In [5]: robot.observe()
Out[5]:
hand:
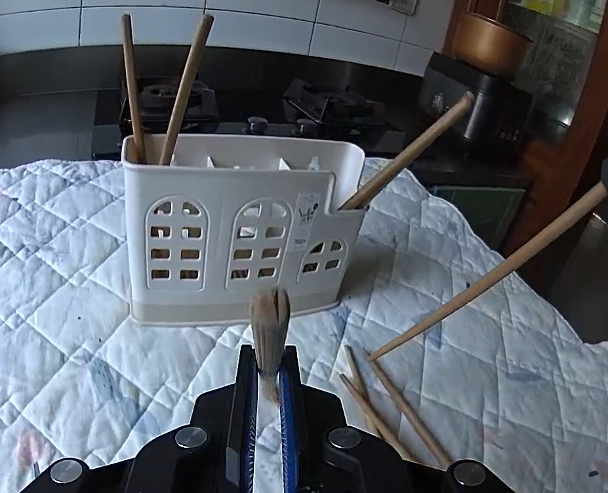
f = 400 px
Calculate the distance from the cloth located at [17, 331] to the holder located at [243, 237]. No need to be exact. 0.21 m
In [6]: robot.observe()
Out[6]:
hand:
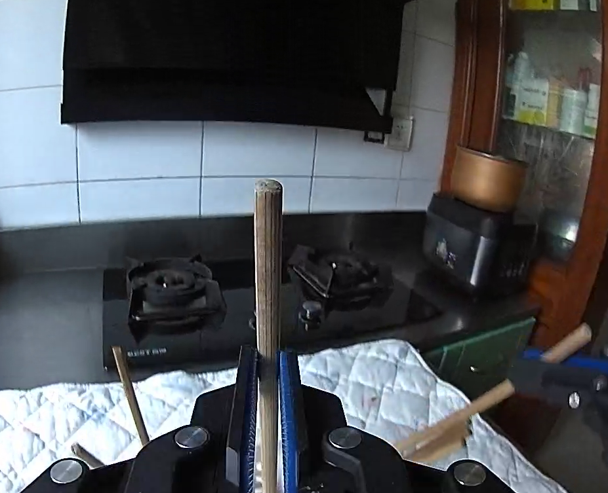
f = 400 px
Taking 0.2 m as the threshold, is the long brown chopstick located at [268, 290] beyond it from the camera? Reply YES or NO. NO
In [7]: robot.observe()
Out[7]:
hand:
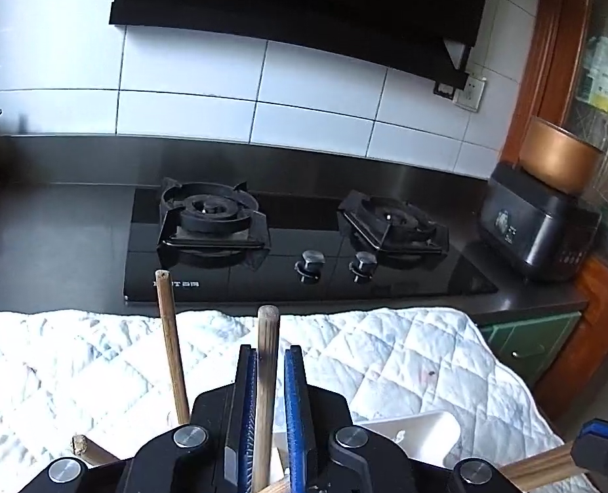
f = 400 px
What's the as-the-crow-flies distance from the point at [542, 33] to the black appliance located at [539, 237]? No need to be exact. 0.71 m
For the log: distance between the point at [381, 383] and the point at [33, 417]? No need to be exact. 0.40 m
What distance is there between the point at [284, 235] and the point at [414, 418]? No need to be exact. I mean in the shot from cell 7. 0.59 m
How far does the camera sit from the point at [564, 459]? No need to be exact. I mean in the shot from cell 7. 0.16 m
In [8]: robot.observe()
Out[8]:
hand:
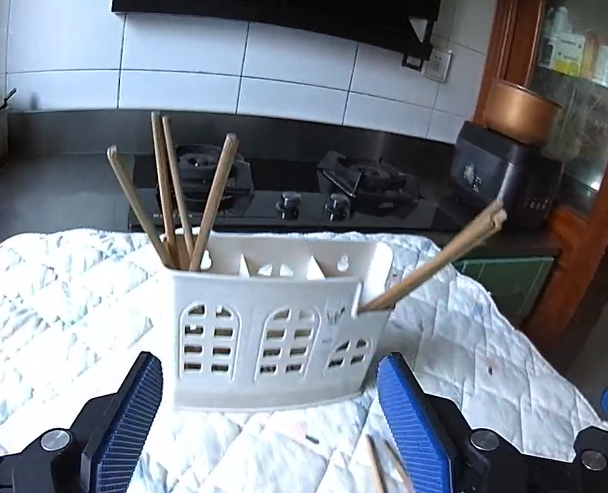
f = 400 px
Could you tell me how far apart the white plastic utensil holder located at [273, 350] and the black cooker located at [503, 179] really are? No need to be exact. 0.87 m
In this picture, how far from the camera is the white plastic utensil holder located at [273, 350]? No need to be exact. 0.31 m
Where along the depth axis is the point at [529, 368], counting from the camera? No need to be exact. 0.45 m
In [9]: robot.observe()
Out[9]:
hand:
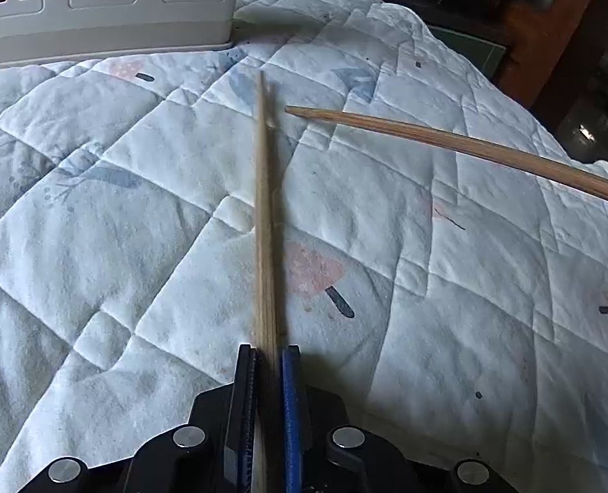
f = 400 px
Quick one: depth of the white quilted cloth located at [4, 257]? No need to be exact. 0.12 m
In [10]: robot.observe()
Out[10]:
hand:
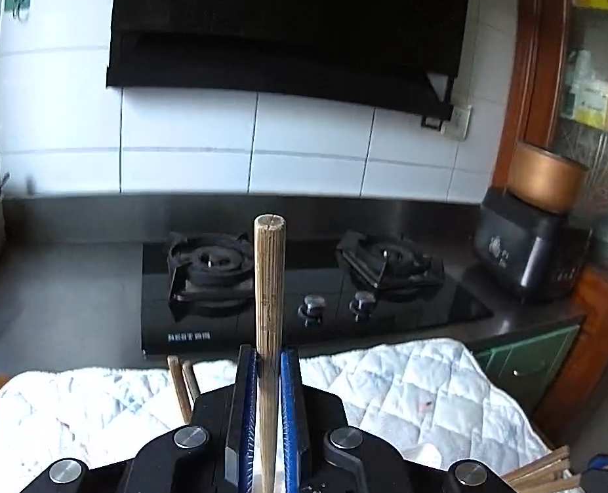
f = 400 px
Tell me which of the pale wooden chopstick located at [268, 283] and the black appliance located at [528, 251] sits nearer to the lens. The pale wooden chopstick
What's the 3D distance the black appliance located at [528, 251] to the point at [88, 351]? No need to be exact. 0.96 m
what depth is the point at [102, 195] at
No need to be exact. 0.87 m
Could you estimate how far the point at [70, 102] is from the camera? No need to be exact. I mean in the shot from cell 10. 0.78 m
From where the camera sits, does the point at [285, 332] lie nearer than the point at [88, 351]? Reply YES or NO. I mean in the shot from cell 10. NO
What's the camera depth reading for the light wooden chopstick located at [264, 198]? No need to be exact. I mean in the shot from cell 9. 0.17 m
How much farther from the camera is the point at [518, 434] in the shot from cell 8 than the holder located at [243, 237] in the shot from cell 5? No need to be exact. 0.06 m
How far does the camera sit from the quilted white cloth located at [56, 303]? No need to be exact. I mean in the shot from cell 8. 0.40 m
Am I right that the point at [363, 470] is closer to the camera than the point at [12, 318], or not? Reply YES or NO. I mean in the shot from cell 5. YES
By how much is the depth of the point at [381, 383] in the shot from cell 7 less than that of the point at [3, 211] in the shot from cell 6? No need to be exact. 0.35 m
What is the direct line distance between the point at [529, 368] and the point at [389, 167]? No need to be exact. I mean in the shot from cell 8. 0.72 m
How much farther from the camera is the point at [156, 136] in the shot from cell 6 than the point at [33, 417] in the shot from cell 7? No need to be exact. 0.64 m
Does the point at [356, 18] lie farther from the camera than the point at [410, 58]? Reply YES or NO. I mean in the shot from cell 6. NO
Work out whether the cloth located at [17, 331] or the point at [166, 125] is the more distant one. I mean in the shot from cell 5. The point at [166, 125]
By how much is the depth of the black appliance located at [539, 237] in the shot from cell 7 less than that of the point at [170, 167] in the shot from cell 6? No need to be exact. 0.14 m
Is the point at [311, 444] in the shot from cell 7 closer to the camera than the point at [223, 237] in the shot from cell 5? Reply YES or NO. YES
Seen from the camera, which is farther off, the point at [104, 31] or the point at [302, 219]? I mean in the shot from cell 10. The point at [302, 219]
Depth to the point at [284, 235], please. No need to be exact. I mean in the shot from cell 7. 0.81 m
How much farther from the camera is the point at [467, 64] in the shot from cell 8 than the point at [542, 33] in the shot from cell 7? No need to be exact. 0.21 m
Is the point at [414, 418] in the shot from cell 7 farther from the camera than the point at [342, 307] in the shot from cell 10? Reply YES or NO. NO
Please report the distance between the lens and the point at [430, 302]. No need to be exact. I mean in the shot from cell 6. 0.97 m
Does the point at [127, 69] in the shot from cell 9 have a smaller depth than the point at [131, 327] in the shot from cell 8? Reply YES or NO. YES
